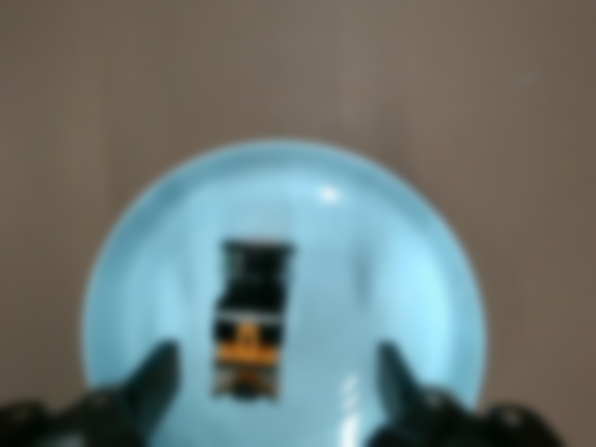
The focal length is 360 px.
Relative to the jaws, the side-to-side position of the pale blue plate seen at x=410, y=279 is 6.3 centimetres right.
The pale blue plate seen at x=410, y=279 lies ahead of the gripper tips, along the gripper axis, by 1.5 centimetres.
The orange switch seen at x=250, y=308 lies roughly 3.5 centimetres from the fingertips.
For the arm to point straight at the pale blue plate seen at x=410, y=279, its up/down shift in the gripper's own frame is 3.6 centimetres up.
